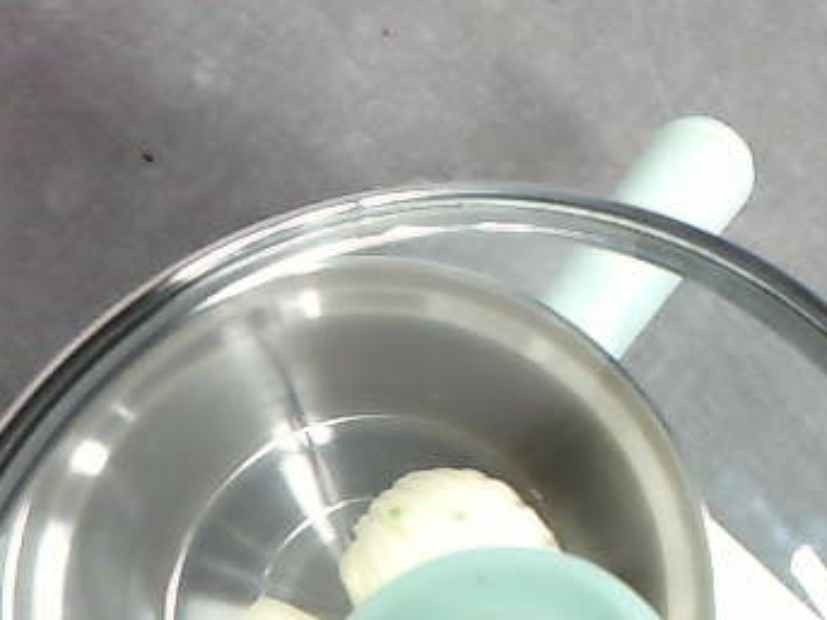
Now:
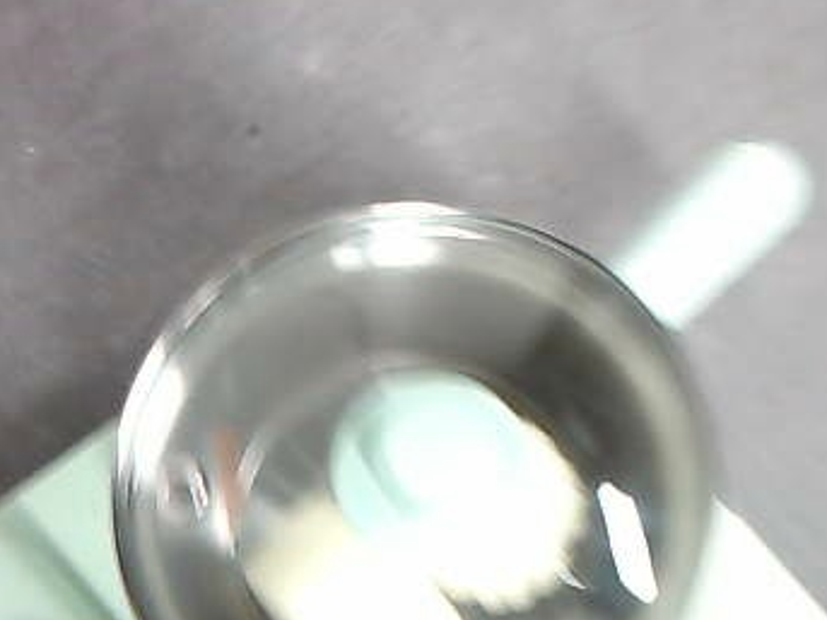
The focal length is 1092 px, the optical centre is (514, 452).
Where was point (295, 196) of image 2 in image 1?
[203, 226]
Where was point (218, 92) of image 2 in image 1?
[103, 120]
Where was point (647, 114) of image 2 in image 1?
[581, 91]
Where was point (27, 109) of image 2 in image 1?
out of view
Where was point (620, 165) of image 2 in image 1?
[559, 150]
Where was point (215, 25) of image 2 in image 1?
[92, 44]
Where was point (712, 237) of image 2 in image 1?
hidden
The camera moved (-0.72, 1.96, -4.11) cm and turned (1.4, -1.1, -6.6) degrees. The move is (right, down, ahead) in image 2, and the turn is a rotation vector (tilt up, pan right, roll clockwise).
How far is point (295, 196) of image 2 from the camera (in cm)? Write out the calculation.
In image 1: (203, 226)
Lens distortion: small
With the camera's turn undone = (203, 226) rotated by (-1.4, 1.1, 6.6) degrees = (253, 222)
Shift in x = 253 - 295 = -42 px
Pixels from centre = 253 - 514 = -261 px
Depth = (focal length * move right - pixels from centre * move ahead) / shift = (1092 * (-0.72) - (-261) * (-4.11)) / (-42) = (-786.24 - 1072.71) / (-42) = -1858.95 / (-42) = 44.3 cm
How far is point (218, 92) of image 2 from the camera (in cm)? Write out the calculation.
In image 1: (103, 120)
Lens distortion: small
With the camera's turn undone = (103, 120) rotated by (-1.4, 1.1, 6.6) degrees = (168, 108)
Shift in x = 168 - 218 = -50 px
Pixels from centre = 168 - 514 = -346 px
Depth = (focal length * move right - pixels from centre * move ahead) / shift = (1092 * (-0.72) - (-346) * (-4.11)) / (-50) = (-786.24 - 1422.06) / (-50) = -2208.3 / (-50) = 44.2 cm
